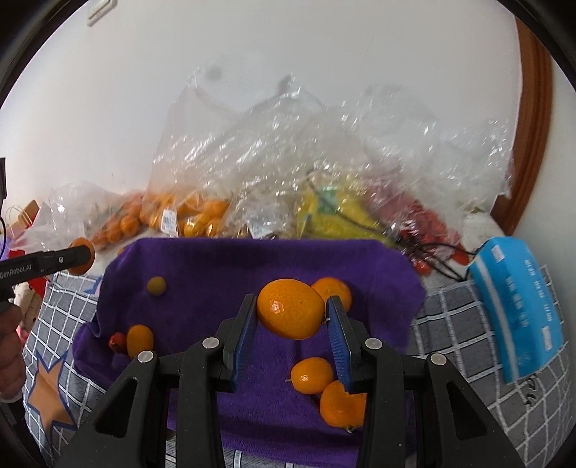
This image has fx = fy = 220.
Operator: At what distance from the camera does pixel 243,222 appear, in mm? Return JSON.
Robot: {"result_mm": 276}
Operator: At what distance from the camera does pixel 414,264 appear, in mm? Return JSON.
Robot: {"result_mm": 227}
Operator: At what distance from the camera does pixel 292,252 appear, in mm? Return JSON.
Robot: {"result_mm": 241}
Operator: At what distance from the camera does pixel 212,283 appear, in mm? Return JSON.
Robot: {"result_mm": 247}
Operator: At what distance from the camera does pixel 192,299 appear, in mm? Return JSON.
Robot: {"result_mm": 233}
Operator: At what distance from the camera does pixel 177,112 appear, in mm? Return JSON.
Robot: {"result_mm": 217}
